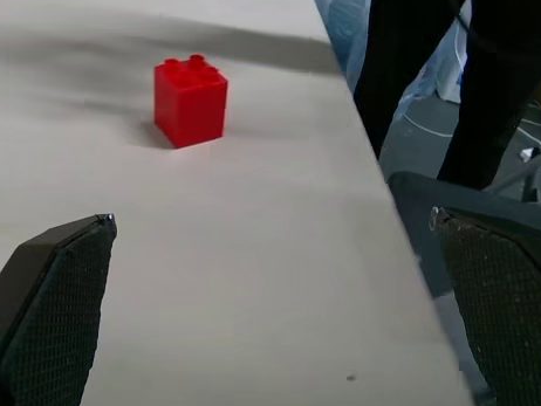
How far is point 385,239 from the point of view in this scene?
0.234 m

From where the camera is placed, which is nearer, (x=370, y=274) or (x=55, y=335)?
(x=55, y=335)

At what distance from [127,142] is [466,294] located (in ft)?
0.691

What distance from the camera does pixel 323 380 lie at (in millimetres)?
168

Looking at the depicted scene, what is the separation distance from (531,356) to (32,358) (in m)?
0.074

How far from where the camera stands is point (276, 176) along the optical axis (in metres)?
0.257

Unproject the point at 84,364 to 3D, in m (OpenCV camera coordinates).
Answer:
(-0.033, 0.029, 0.079)

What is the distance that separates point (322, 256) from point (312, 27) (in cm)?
30.4

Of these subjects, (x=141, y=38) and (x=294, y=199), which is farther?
(x=141, y=38)

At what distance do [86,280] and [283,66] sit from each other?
1.024 ft

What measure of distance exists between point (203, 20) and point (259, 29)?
0.051 meters

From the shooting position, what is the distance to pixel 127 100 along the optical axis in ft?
0.947

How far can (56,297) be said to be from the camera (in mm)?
68

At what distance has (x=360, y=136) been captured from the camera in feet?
0.999

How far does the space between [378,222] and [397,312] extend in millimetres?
57

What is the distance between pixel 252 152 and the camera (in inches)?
10.62

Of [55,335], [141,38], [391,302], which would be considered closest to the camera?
[55,335]

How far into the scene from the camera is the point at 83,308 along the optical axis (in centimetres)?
7.9

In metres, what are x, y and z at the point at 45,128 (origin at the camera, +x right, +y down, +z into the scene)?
(-0.128, -0.043, 0.253)

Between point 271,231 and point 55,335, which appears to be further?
point 271,231

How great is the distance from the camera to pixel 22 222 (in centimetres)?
19.9

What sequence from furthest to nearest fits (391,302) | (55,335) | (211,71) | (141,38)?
(141,38) > (211,71) > (391,302) > (55,335)

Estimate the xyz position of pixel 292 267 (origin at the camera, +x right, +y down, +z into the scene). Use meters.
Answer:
(0.009, 0.029, 0.209)
